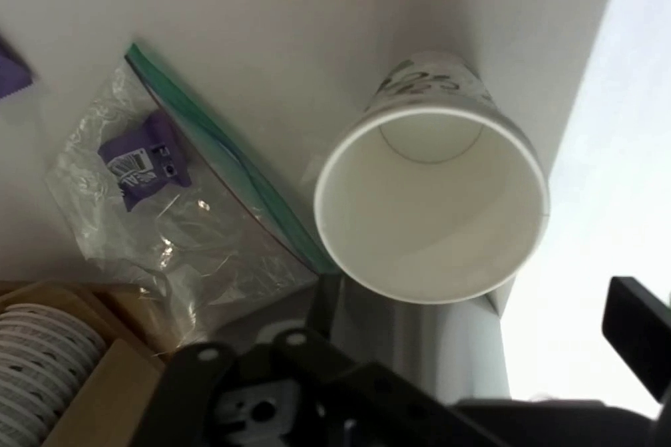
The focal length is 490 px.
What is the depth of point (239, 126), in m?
0.308
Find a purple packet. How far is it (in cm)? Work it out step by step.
Position in the image: (142, 155)
Edge pixels: (115, 177), (178, 145)
Size in pixels = √((178 - 115)² + (177 - 145)²) = 71 px
Actual size ≈ 4.7 cm
Distance from the camera = focal length · actual size / size in pixels = 490 · 4.7 / 71 = 32.4 cm
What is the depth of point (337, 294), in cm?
14.0
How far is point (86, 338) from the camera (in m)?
0.375
